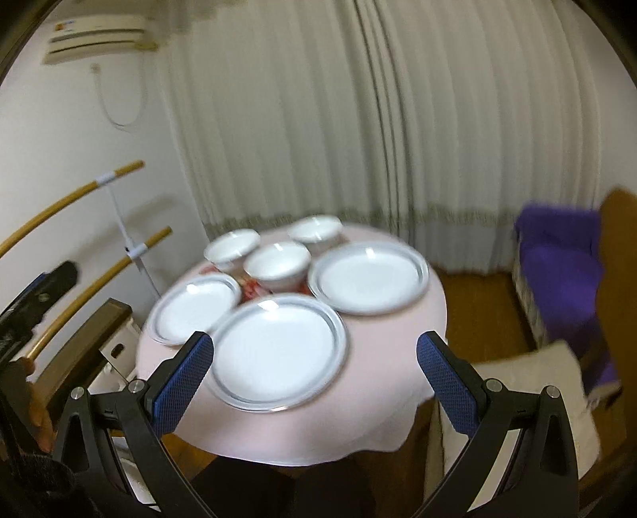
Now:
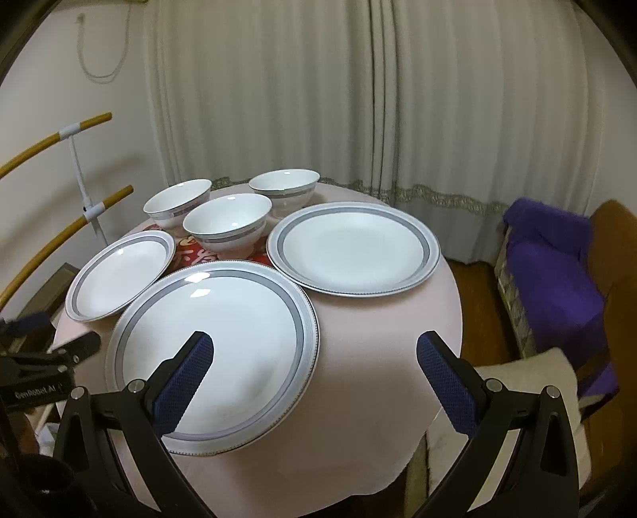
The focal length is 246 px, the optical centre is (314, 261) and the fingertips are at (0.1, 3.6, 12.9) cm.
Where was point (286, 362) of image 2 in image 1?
[326, 360]
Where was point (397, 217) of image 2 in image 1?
[401, 250]
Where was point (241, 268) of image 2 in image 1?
[293, 299]
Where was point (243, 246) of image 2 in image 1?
[291, 283]
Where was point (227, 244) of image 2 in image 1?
[280, 282]
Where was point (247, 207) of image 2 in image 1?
[291, 253]
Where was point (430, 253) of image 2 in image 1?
[423, 275]
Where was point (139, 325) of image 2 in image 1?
[226, 344]
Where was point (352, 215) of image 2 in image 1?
[368, 252]
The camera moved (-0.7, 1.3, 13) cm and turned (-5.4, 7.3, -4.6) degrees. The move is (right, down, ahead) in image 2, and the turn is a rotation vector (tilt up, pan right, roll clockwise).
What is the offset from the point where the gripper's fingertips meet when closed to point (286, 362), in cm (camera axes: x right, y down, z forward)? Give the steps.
Same point in image 1: (326, 360)
Lens distortion: too large to triangulate
Estimated depth ≈ 18.9 cm
Right of the camera ≈ -2.3 cm
Down from the camera ≈ 8.3 cm
Offset = (right, down, depth) - fingertips = (-2.3, 8.3, 18.9) - (0.1, 3.6, 12.9) = (-2.4, 4.7, 6.0) cm
Between the fingers? no
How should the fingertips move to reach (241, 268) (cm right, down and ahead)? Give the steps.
Same point in image 1: (293, 299)
Lens distortion: too large to triangulate
Estimated depth ≈ 26.0 cm
Right of the camera ≈ -7.9 cm
Down from the camera ≈ 0.8 cm
Offset = (right, down, depth) - fingertips = (-7.9, 0.8, 26.0) - (0.1, 3.6, 12.9) = (-8.0, -2.8, 13.1) cm
Between the fingers? no
